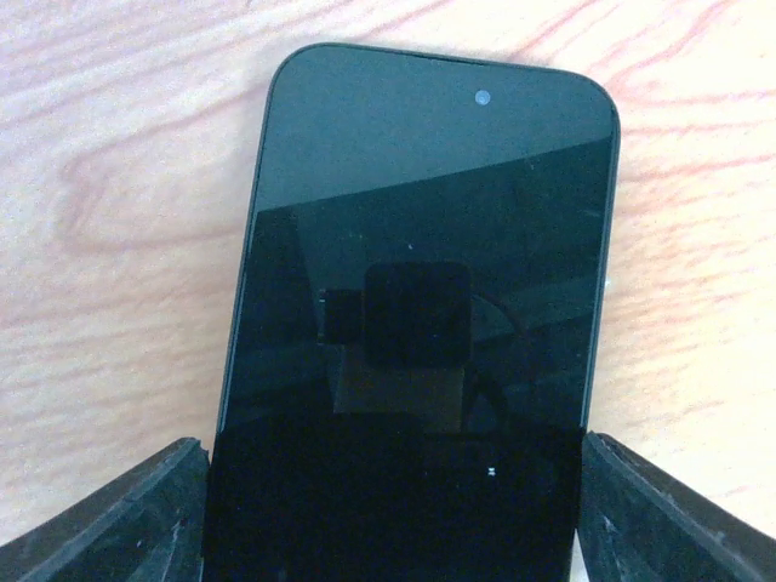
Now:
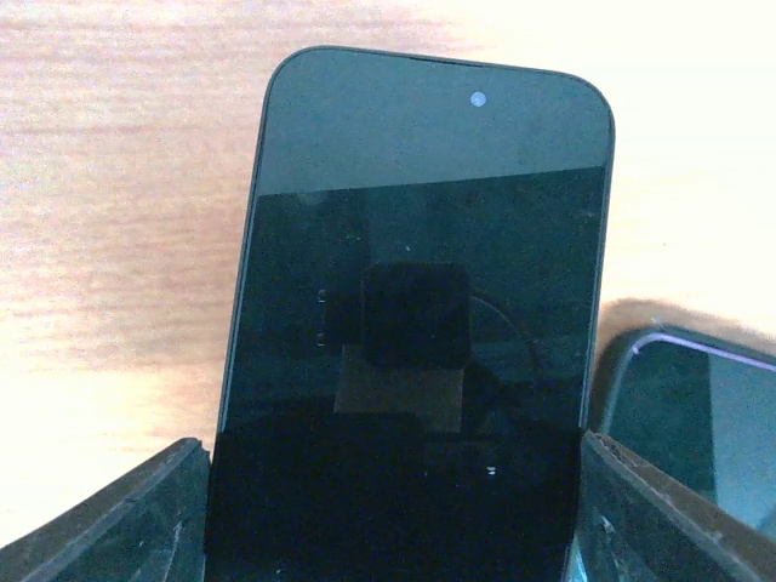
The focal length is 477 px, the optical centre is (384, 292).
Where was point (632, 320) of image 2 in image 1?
out of view
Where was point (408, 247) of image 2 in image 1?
moved
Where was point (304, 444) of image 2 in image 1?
moved
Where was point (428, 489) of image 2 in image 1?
moved
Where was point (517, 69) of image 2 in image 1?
moved
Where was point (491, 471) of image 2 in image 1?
moved
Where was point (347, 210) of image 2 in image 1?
moved
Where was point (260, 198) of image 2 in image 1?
moved
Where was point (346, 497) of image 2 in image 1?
moved
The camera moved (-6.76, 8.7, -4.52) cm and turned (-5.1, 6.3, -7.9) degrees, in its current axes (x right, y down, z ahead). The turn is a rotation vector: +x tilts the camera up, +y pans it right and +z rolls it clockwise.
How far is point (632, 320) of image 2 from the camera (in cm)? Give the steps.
Same point in image 1: out of view, so can't triangulate
Depth by eye ≈ 14.8 cm
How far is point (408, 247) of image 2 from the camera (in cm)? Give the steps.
Same point in image 1: it moved, so can't triangulate
Depth by eye ≈ 9.3 cm
